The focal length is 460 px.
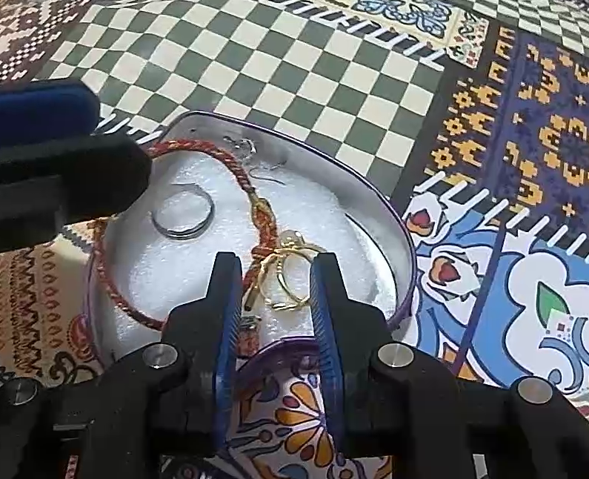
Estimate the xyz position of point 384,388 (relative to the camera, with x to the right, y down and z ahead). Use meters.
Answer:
(0.016, 0.027, 0.079)

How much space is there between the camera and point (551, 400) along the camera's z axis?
0.070m

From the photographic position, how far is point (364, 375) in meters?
0.082

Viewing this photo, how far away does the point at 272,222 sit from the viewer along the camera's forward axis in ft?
0.486

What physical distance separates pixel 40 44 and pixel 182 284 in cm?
19.5

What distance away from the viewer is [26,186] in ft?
0.248

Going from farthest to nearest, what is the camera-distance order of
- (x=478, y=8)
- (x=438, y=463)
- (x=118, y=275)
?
(x=478, y=8) → (x=118, y=275) → (x=438, y=463)

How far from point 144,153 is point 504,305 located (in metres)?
0.137

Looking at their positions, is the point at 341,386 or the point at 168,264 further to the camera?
the point at 168,264

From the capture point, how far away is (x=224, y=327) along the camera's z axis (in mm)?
93

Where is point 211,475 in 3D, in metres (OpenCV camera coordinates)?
(-0.025, 0.076, 0.130)

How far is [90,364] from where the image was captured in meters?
0.146

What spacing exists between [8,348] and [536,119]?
248 mm

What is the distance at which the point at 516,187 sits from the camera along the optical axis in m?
0.181

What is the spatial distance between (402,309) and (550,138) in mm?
128

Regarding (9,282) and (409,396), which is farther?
(9,282)

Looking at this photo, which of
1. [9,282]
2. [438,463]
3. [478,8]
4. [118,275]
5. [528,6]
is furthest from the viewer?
[528,6]

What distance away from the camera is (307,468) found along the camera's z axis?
0.135 meters

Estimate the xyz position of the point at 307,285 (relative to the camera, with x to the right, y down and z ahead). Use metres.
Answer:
(0.004, 0.014, 0.140)

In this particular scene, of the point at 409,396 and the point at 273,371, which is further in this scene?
the point at 273,371

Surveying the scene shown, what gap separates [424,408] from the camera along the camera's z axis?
71 mm

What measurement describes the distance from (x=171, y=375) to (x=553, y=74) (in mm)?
230

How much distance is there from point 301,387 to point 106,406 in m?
0.089
